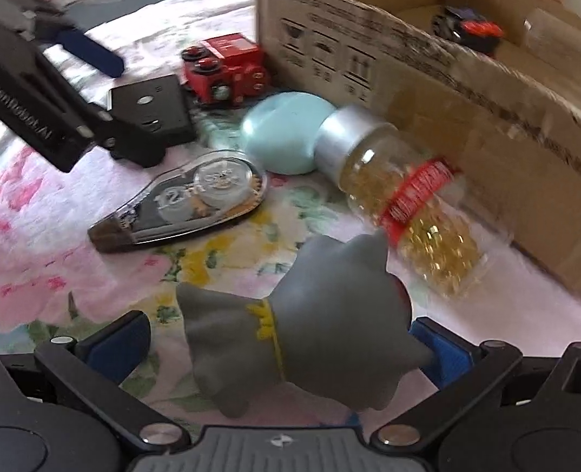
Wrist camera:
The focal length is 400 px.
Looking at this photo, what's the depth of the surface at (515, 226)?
17.2 cm
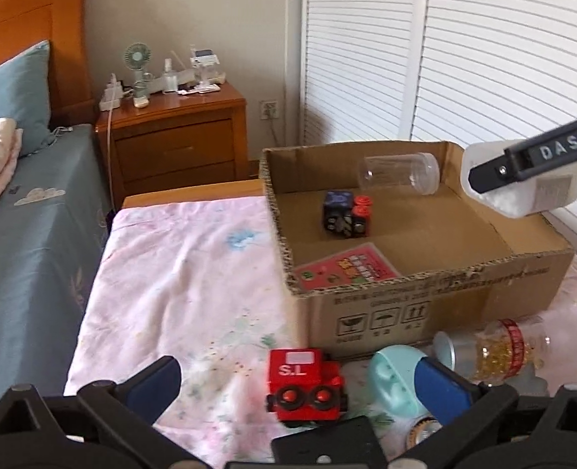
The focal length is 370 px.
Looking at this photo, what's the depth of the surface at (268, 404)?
22.1 cm
